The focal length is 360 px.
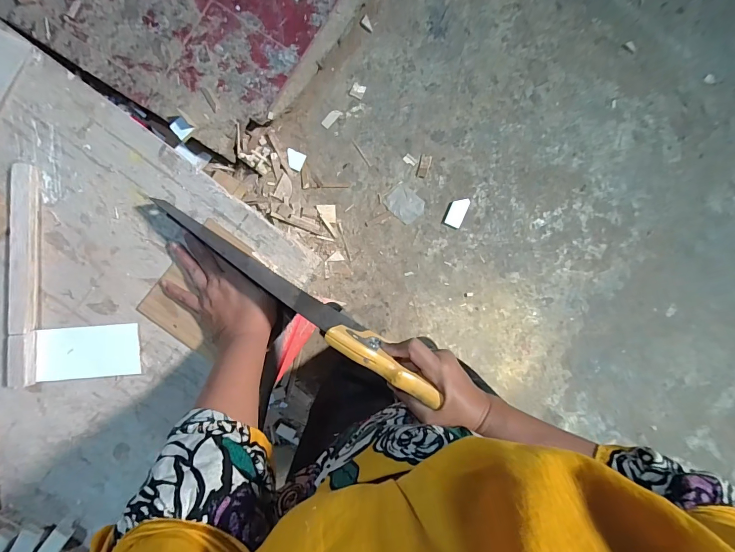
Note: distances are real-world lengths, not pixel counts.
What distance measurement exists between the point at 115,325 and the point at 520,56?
1.295 m

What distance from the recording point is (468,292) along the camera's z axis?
3.902ft

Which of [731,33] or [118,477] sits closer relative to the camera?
[118,477]

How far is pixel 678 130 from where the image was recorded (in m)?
1.156

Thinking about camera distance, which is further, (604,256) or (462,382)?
(604,256)

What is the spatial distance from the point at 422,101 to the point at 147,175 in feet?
3.021

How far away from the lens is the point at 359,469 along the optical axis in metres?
0.342

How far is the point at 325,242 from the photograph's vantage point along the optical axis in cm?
116.5

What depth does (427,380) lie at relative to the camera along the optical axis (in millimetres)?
388

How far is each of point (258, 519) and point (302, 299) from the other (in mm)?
256

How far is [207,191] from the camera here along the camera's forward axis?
467mm

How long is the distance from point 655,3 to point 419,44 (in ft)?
2.433

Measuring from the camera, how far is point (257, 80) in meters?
1.016

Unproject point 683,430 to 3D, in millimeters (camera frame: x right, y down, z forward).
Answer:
(1081, 527, 1236)

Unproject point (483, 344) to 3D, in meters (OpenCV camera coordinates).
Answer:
(0.386, 0.226, 1.202)

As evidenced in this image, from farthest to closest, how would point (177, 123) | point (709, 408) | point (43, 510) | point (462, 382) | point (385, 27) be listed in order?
point (709, 408) > point (385, 27) > point (177, 123) > point (43, 510) > point (462, 382)

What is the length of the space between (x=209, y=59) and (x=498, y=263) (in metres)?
1.053

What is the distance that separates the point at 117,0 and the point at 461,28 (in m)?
0.992

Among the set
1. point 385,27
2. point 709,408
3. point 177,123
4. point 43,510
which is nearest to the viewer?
point 43,510

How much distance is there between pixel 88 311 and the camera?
1.510 ft

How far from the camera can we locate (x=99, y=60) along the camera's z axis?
100.4 cm

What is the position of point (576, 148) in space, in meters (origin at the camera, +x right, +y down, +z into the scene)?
(0.673, -0.410, 1.161)

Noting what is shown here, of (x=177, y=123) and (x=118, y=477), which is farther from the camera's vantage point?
(x=177, y=123)
